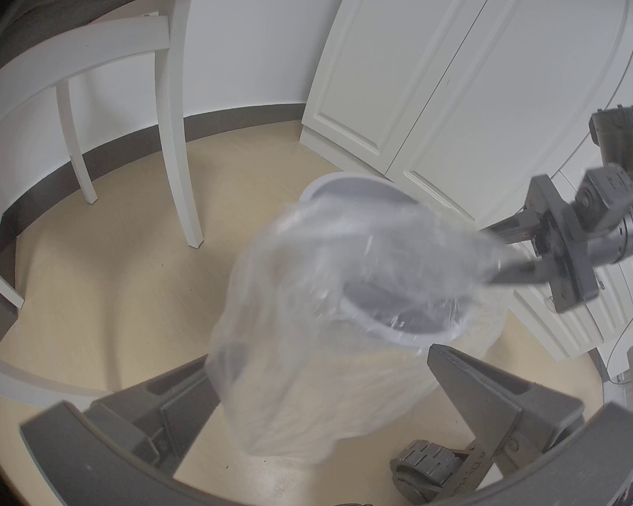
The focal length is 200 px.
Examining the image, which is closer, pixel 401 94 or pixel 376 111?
pixel 401 94

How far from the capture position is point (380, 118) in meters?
0.524

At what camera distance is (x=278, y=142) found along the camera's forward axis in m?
0.737

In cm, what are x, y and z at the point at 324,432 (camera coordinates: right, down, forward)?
(0.6, 28.0, 24.5)

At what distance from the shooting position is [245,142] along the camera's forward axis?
677mm

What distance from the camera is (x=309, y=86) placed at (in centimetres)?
80.8

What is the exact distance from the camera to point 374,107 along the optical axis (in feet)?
1.682

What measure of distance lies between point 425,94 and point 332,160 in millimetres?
417

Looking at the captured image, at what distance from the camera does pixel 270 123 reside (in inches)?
32.59

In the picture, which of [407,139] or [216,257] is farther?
[407,139]

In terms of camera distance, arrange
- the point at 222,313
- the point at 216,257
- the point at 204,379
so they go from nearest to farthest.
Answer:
the point at 204,379, the point at 222,313, the point at 216,257

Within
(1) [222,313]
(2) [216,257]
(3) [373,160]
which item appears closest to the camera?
(1) [222,313]

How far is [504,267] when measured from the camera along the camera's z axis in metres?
0.116

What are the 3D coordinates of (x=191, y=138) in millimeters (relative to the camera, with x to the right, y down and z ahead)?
(-461, -406, 594)

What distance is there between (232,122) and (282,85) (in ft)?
0.905

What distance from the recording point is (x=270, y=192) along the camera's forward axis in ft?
1.812

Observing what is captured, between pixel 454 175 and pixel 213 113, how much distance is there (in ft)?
2.748

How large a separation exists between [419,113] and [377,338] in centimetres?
60.6

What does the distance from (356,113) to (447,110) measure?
285 mm

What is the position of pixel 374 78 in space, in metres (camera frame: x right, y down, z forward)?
(0.161, -0.525, 0.458)

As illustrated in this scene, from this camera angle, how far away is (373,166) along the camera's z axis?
0.631 metres

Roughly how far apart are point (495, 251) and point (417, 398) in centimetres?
35.2

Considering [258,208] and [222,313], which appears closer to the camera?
[222,313]
